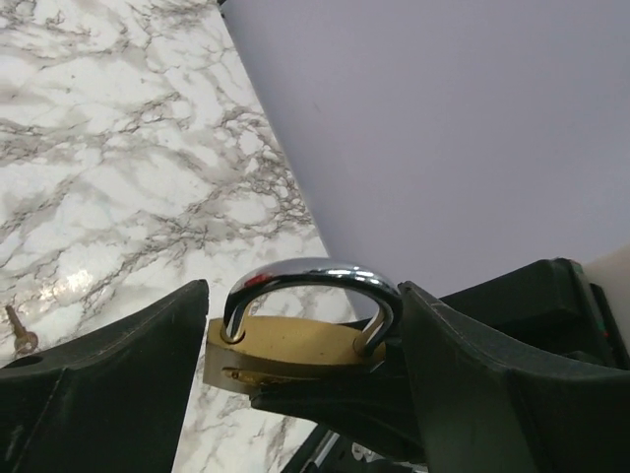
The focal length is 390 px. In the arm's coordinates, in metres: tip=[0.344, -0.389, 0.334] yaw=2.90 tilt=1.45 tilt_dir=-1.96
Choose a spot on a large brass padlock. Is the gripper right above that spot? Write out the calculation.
Large brass padlock: pixel (252, 352)
Where the gripper would land: (301, 289)
Error right in the picture ~ -0.001 m
Error up in the picture ~ -0.020 m
Picture right, in the arm's axes = (cos(yaw), sin(yaw)) = (cos(2.90), sin(2.90)) = (-0.971, 0.239)
Picture up, in the arm's axes = (-sin(yaw), cos(yaw)) = (-0.239, -0.971)
Move = error right * picture right + error up * picture up = -0.001 * (-0.971, 0.239) + (-0.020) * (-0.239, -0.971) = (0.006, 0.019) m
Target = tip + move = (0.344, -0.389) + (0.006, 0.019) = (0.350, -0.370) m
Distance to move = sqrt(0.006**2 + 0.019**2) = 0.01992 m
Lined up (within 0.02 m)? 0.01992 < 0.02, so yes
